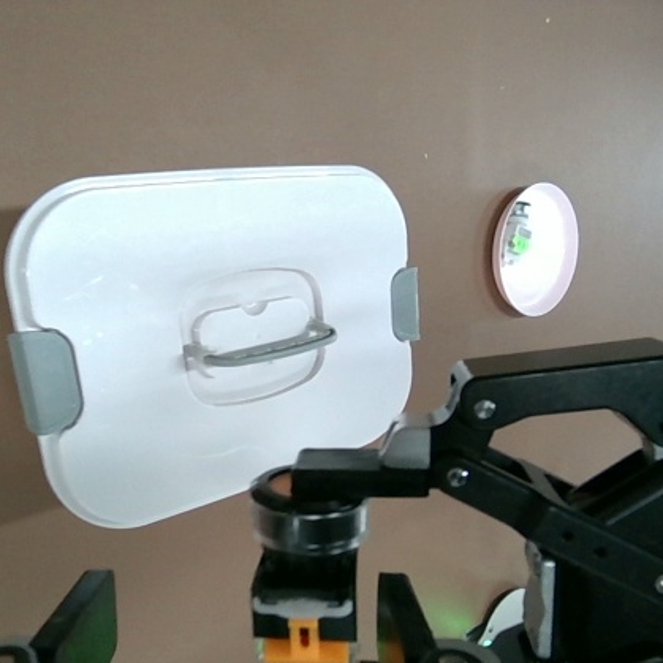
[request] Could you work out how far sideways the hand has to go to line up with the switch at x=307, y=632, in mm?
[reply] right by 18
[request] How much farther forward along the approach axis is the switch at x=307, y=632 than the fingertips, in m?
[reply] 0.021
